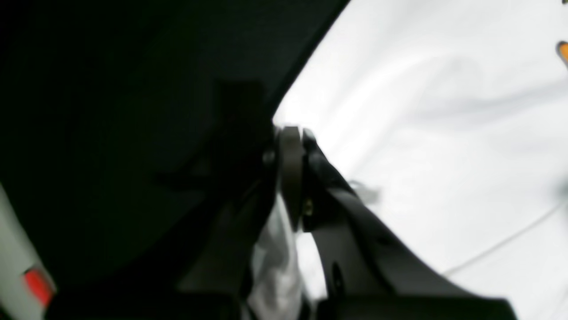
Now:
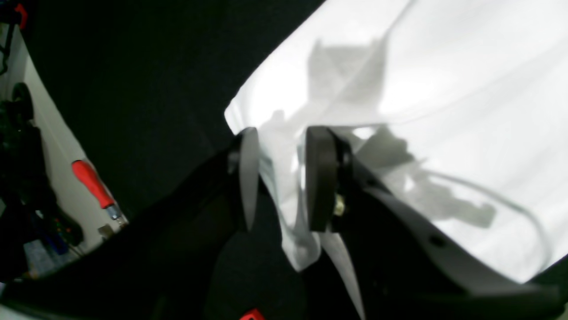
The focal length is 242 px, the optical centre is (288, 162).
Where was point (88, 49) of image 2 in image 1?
[67, 153]
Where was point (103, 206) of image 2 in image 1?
out of view
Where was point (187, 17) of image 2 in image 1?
[233, 162]
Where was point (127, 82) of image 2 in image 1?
[127, 200]
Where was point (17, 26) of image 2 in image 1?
out of view
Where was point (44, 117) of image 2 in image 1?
out of view
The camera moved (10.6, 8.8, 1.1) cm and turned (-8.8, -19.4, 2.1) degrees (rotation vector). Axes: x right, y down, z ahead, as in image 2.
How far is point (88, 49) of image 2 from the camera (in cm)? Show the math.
Same point in image 1: (67, 153)
Lens distortion: small
Corrected for the turn = (67, 153) rotated by (8.8, 19.4, -2.1) degrees = (183, 126)
Disparity in x = 183 - 88 = 95 px
Pixels from centre = 183 - 288 = -105 px
Depth = (focal length · move right - pixels from centre · move ahead) / disparity = (242 · 10.6 - (-105) · 1.1) / 95 = (2565.2 - (-115.5)) / 95 = 2680.7 / 95 = 28.2 cm
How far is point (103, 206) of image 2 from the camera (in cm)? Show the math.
Same point in image 1: out of view, so can't triangulate
Depth ≈ 33.8 cm
